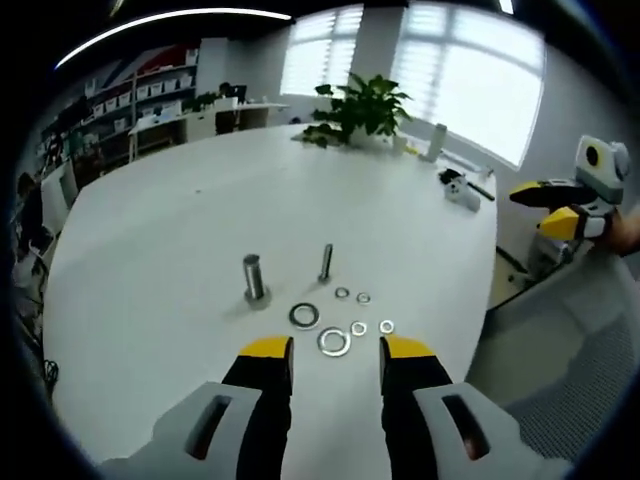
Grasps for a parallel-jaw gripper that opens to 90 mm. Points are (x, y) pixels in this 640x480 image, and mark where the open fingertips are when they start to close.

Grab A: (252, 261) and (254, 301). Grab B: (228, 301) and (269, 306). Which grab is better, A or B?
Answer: A

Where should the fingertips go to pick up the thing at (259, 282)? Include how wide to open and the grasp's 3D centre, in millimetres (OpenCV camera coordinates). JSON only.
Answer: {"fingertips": [[236, 276], [274, 282]], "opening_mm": 43, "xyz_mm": [-84, 37, 214]}

